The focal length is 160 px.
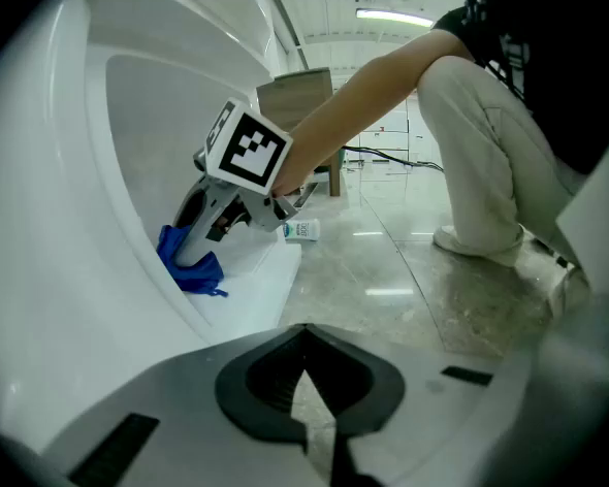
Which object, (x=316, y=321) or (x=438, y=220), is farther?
(x=438, y=220)

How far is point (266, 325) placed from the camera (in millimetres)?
201

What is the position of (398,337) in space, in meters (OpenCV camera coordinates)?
(0.148, 0.145, 0.198)

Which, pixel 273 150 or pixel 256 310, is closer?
pixel 273 150

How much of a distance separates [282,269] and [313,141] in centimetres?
22.5

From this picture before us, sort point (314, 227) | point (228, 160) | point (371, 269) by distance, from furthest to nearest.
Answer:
point (314, 227), point (371, 269), point (228, 160)

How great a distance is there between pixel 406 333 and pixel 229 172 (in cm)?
31.3

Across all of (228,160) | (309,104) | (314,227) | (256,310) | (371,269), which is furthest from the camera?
(309,104)

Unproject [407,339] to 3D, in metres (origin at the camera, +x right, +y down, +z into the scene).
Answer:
(0.159, 0.147, 0.192)

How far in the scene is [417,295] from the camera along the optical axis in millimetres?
261

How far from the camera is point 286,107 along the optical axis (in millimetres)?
709

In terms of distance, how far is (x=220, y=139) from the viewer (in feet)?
0.33

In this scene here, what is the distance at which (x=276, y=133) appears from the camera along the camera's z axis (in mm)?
125

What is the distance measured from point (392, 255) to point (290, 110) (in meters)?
0.89

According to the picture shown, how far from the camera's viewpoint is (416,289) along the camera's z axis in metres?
0.27

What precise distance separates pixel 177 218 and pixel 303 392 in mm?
288

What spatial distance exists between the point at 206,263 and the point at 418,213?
2.638 feet

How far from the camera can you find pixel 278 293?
0.25m

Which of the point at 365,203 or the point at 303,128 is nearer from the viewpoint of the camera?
the point at 303,128

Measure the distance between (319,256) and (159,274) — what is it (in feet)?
1.19

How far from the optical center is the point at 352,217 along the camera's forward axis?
0.64 m

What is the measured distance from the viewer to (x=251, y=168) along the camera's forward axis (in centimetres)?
12.8

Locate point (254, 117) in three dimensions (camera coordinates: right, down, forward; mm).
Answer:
(-40, -104, 105)
